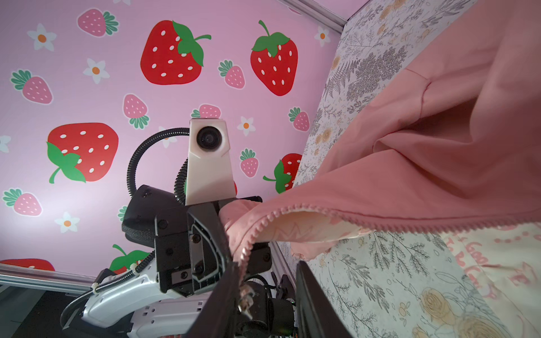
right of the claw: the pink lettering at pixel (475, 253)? yes
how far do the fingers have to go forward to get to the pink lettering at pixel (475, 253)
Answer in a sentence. Along the tool axis, the pink lettering at pixel (475, 253) sits beyond the tool tip by 65 millimeters.
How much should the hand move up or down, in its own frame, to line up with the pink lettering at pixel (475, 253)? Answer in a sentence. In gripper coordinates, the vertical correction needed to align with the pink lettering at pixel (475, 253) is 68 millimeters down.
